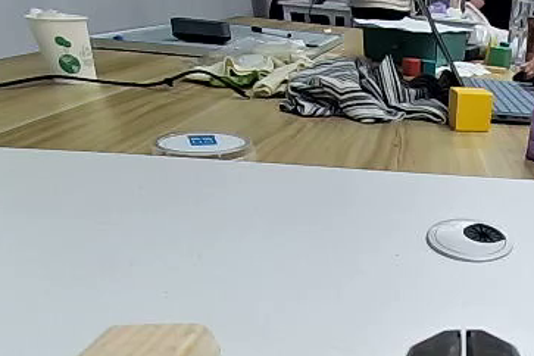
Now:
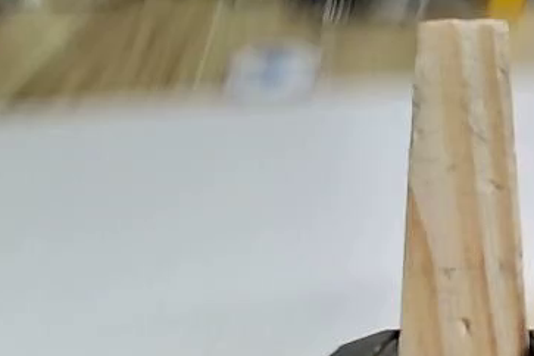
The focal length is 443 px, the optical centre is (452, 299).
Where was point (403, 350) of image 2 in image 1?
moved
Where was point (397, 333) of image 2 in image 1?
on the gripper
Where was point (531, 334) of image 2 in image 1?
on the gripper
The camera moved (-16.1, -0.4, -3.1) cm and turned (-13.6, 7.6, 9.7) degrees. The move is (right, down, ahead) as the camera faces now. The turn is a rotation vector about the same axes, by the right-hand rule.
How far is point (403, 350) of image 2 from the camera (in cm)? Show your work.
Same point in image 1: it moved, so can't triangulate
Depth ~ 9.1 cm
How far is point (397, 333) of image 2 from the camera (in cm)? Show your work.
Same point in image 1: it moves with the camera, so can't triangulate
Depth ~ 9.4 cm
